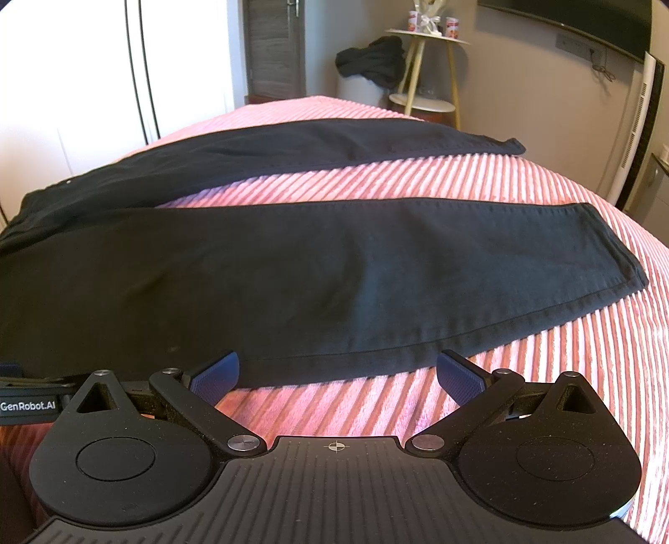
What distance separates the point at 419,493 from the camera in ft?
0.147

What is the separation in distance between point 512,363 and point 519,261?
0.113 m

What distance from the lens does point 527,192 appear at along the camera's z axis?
0.370 m

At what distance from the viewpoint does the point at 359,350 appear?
0.682 feet

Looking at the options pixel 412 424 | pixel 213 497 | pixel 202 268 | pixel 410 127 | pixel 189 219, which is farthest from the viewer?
pixel 410 127

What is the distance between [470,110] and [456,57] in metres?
0.351

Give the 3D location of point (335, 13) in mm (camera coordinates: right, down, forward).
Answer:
(-36, -2046, 1718)

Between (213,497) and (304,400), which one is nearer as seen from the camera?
(213,497)

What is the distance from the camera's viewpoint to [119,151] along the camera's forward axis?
3.493ft

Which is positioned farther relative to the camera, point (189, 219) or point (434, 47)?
point (434, 47)

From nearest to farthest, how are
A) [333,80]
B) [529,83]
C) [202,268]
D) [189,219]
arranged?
[202,268] → [189,219] → [529,83] → [333,80]

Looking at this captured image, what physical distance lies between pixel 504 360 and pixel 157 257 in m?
0.314

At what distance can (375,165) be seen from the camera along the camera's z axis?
40.2 cm

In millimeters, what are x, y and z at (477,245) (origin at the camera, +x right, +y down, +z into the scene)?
(132, -38, 281)

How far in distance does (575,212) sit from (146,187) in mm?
574

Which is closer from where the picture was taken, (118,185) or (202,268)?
(202,268)

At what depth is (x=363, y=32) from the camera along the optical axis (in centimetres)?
170.2

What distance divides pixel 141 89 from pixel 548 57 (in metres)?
2.005

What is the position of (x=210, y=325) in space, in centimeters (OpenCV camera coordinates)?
(-9.5, 3.0, 21.5)

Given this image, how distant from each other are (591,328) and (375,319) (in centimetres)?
20.6

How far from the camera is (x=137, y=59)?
2.835 ft

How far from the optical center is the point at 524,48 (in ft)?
3.660

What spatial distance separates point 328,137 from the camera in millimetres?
455
